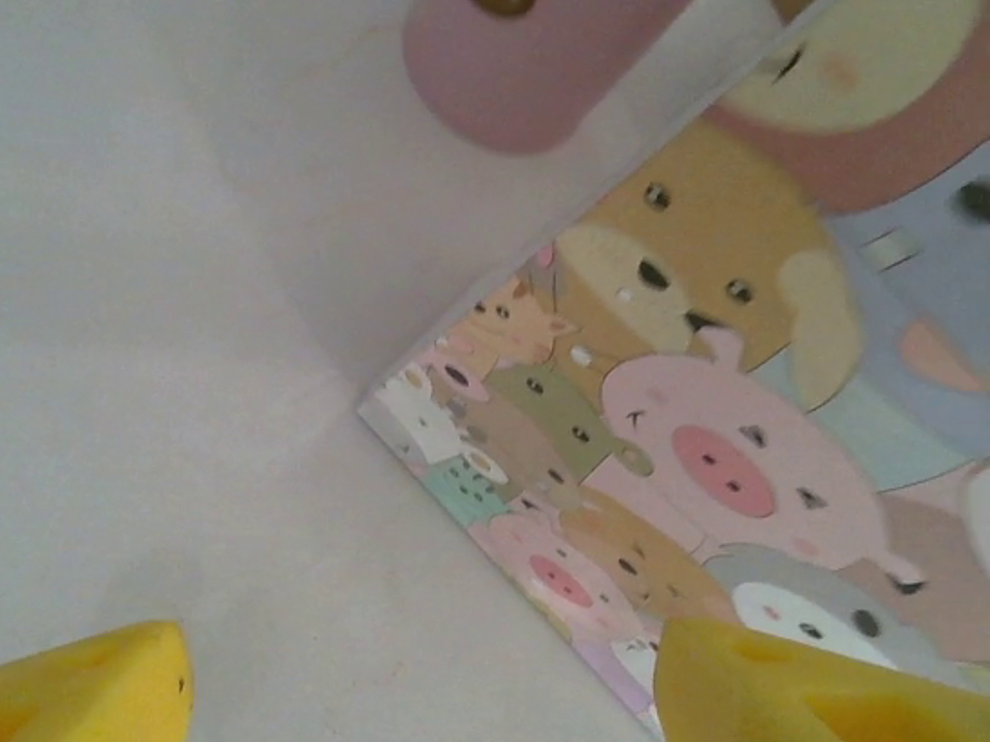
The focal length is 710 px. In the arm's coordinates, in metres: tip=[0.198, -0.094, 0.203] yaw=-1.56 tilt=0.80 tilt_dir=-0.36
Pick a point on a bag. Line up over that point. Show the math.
Bag: at (703, 444)
Spot straight below the gripper: (247, 621)
Error right in the image ~ 0.078 m
Error up in the image ~ 0.039 m
Image right, in the arm's axes = (cos(yaw), sin(yaw)) = (cos(-1.56), sin(-1.56)) = (0.011, -1.000)
Image up, in the arm's axes = (-sin(yaw), cos(yaw)) = (1.000, 0.011)
Move = error right * image right + error up * image up = 0.078 * (0.011, -1.000) + 0.039 * (1.000, 0.011) = (0.040, -0.078) m
New position = tip + move = (0.198, -0.094) + (0.040, -0.078) = (0.238, -0.172) m
Length of the move = sqrt(0.040**2 + (-0.078)**2) = 0.088 m
Lined up already (within 0.02 m)? 0.088 >= 0.02, so no
